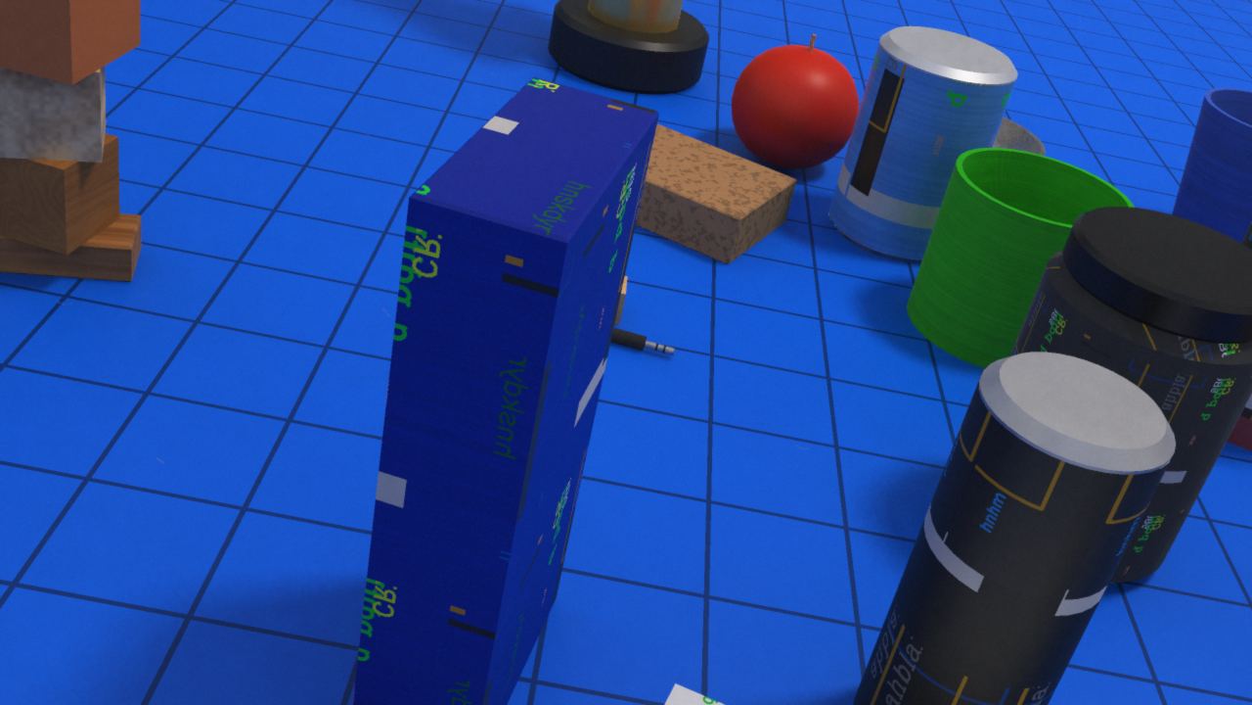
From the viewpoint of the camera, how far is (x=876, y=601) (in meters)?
0.475

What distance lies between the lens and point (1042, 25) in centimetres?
120.2

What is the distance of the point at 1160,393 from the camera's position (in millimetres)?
456

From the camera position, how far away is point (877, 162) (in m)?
0.698

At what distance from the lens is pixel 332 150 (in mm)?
705

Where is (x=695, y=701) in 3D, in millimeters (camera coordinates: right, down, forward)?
(20, 101, 382)

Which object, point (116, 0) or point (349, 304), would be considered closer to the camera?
point (116, 0)

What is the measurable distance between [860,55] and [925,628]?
723mm

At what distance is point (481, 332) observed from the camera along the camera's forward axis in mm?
296

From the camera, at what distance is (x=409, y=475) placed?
0.321 metres

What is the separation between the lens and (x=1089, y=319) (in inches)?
18.12

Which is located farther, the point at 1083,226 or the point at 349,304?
the point at 349,304

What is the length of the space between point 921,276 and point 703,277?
108 mm

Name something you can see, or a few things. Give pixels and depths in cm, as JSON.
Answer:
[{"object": "mug", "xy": [997, 247], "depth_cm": 61.0}, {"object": "block", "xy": [52, 117], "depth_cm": 51.2}]

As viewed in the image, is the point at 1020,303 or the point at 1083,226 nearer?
the point at 1083,226

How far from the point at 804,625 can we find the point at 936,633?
8.8 centimetres

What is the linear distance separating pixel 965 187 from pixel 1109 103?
0.491 metres

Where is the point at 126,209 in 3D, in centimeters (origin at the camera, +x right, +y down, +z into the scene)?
(-23.2, -6.6, 61.2)
